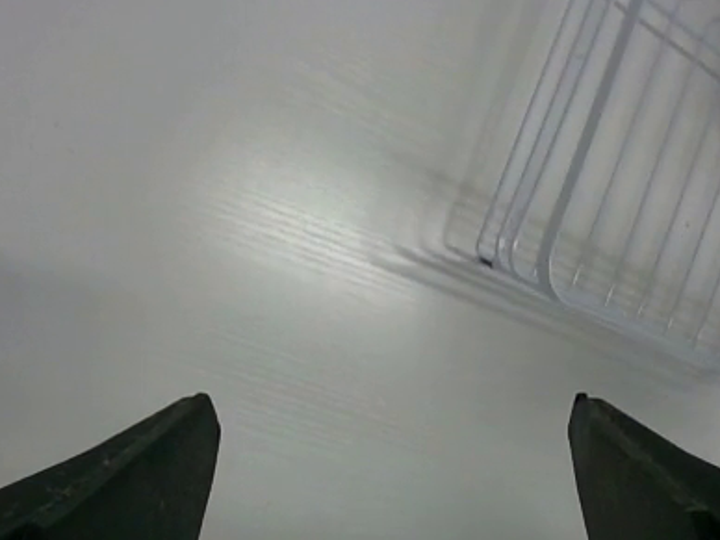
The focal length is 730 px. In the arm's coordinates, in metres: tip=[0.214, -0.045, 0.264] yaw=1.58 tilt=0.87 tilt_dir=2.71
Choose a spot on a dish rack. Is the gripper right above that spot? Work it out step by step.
Dish rack: at (665, 205)
Going straight down, the gripper lands at: (185, 310)
Error right in the picture ≈ 0.327 m
Error up in the picture ≈ 0.058 m
Picture right, in the arm's axes = (cos(yaw), sin(yaw)) = (cos(1.58), sin(1.58)) = (-0.009, 1.000)
Picture up, in the arm's axes = (-sin(yaw), cos(yaw)) = (-1.000, -0.009)
Move = error right × picture right + error up × picture up = 0.327 × (-0.009, 1.000) + 0.058 × (-1.000, -0.009) = (-0.061, 0.326) m
Goal = tip + move = (0.214, -0.045) + (-0.061, 0.326) = (0.153, 0.281) m
Length of the move = √((-0.061)² + 0.326²) = 0.332 m
Lined up (within 0.02 m)? 0.332 ≥ 0.02, so no
